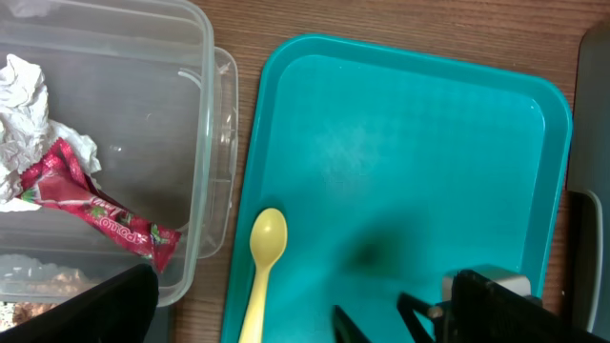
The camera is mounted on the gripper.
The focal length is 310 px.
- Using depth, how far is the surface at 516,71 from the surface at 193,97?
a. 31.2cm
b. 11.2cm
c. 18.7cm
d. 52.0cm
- a
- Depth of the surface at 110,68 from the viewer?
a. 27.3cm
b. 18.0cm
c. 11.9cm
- a
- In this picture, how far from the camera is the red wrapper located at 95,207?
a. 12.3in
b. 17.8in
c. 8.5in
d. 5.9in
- c
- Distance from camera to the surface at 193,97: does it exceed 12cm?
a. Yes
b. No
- a
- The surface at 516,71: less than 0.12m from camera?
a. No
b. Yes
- a
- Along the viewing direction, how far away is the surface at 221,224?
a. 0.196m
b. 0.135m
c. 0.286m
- c
